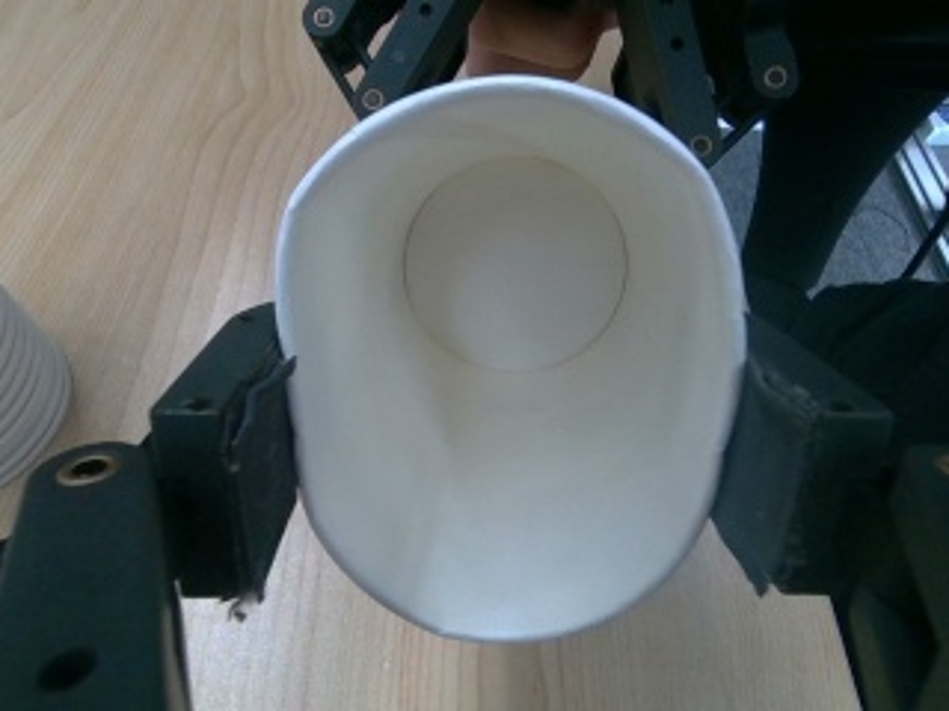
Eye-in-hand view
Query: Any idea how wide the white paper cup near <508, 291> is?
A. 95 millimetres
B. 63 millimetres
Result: B.
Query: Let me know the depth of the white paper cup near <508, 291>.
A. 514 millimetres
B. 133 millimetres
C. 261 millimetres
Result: B.
